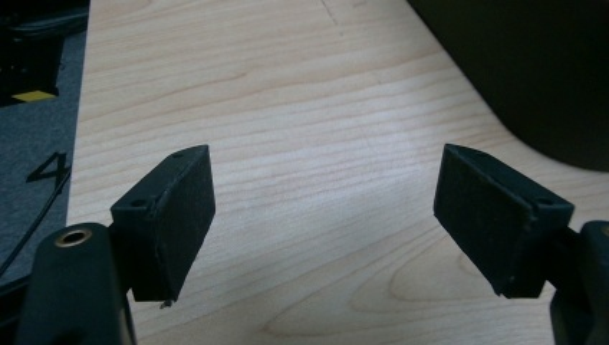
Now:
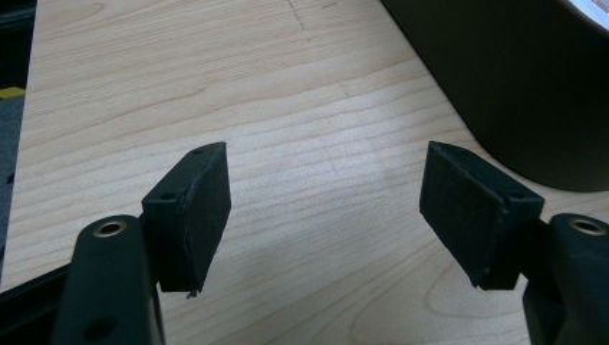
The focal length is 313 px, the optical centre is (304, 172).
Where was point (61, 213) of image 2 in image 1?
[116, 176]
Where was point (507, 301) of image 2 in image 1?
hidden
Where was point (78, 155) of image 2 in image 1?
[131, 128]
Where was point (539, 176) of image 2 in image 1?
[564, 155]
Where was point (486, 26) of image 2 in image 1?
[514, 14]
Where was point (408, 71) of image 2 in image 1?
[436, 62]
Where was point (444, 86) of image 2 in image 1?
[470, 76]
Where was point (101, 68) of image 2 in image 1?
[150, 53]
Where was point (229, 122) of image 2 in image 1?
[269, 103]
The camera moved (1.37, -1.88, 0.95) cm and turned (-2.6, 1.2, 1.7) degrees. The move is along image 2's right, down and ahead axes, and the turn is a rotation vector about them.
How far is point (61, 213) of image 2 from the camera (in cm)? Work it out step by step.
Match in image 1: (116, 176)
Lens distortion: small
With the camera's turn undone = (116, 176) rotated by (2.6, -1.2, -1.7) degrees = (107, 168)
Disparity in x = 107 - 61 = 46 px
Pixels from centre = 107 - 304 = -197 px
Depth = (focal length * move right - pixels from centre * move ahead) / disparity = (313 * 1.37 - (-197) * 0.95) / 46 = (428.81 - (-187.15)) / 46 = 615.96 / 46 = 13.4 cm
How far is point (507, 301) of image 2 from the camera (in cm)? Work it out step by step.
Match in image 1: hidden, so can't triangulate
Depth ≈ 11.2 cm
